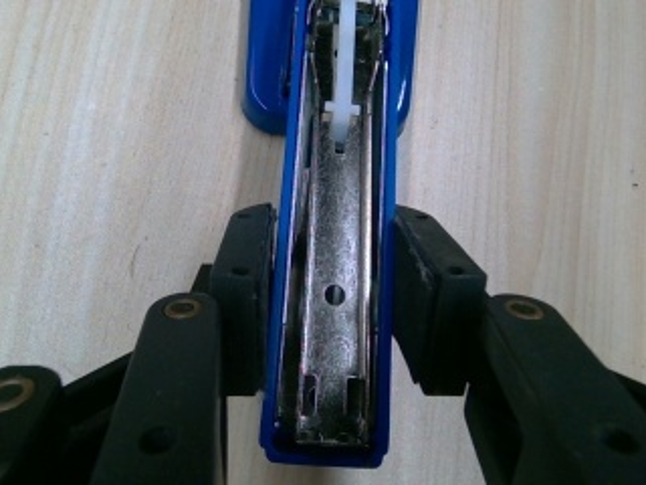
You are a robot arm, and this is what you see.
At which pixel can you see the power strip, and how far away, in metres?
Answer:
I can't see the power strip here.
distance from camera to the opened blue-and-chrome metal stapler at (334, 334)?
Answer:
0.09 metres, roughly.
